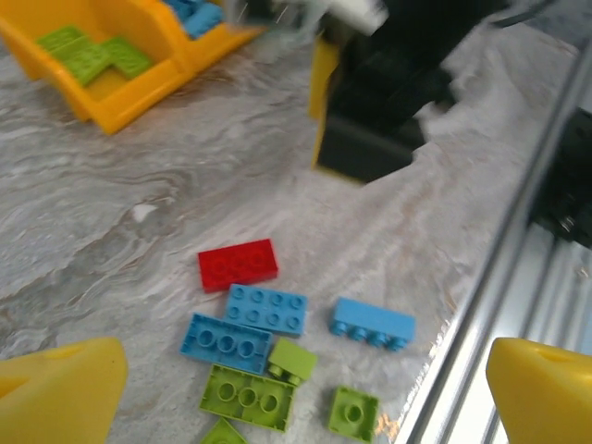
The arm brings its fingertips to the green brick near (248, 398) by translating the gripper 40 mm left, 155 mm down and 111 mm forward.
